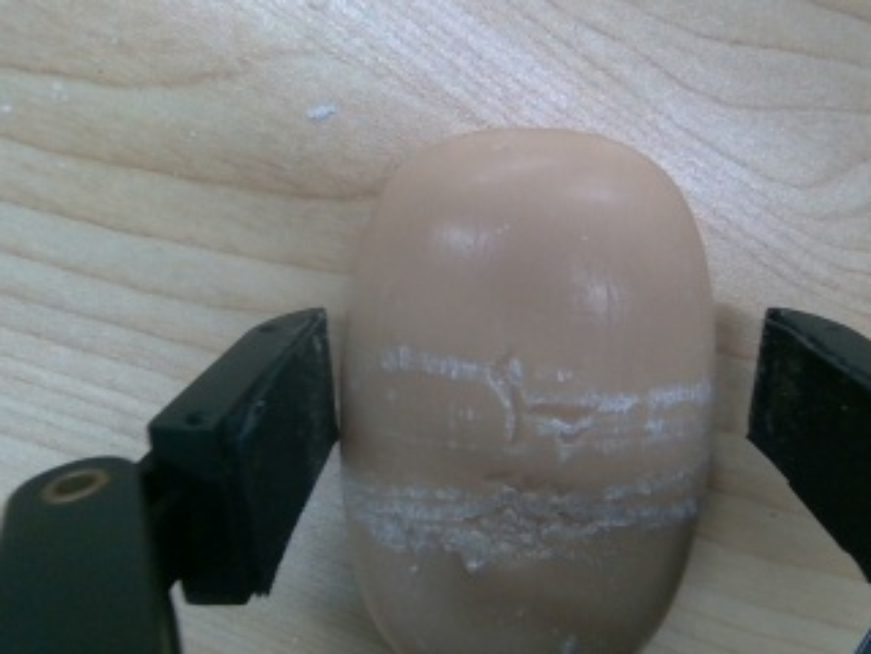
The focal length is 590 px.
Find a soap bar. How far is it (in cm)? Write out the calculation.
Pixel: (529, 396)
Edge pixels: (341, 392), (711, 392)
Size in pixels = 711 - 341 = 370 px
True size ≈ 4.9 cm
Distance from the camera = focal length * true size / size in pixels = 590 * 4.9 / 370 = 7.8 cm
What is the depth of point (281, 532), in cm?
7.1
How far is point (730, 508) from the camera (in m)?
0.112
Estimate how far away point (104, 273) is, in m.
0.103
